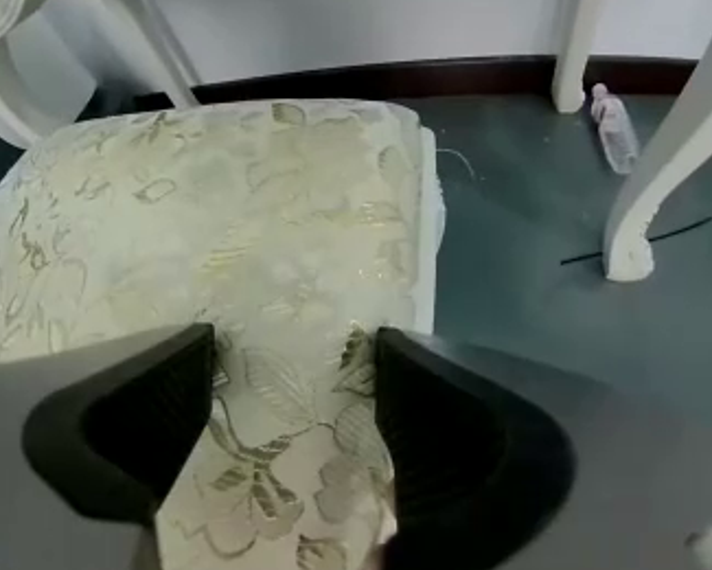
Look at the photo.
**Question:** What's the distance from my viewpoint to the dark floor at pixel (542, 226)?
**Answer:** Somewhere near 0.543 metres.

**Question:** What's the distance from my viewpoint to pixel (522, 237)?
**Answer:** Somewhere near 0.544 metres.

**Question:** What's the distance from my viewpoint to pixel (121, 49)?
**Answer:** Somewhere near 0.514 metres.

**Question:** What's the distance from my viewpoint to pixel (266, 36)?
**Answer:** Somewhere near 0.555 metres.

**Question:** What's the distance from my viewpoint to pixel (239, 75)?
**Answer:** Somewhere near 0.668 metres.

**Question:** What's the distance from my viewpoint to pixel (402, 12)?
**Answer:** Somewhere near 0.489 metres.

